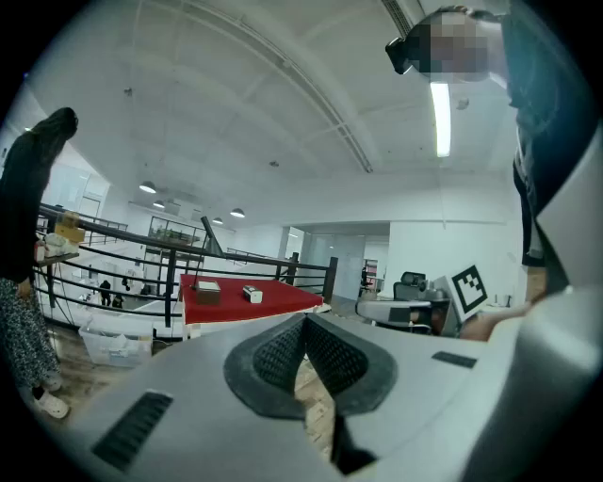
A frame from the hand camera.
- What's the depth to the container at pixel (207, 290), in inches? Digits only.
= 28.3
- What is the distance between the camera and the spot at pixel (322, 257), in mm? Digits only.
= 5398
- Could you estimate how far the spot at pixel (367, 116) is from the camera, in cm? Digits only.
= 183.7
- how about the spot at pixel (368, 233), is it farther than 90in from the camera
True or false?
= true
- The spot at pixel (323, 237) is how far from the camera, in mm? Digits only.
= 5541
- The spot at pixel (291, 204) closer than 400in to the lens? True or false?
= true
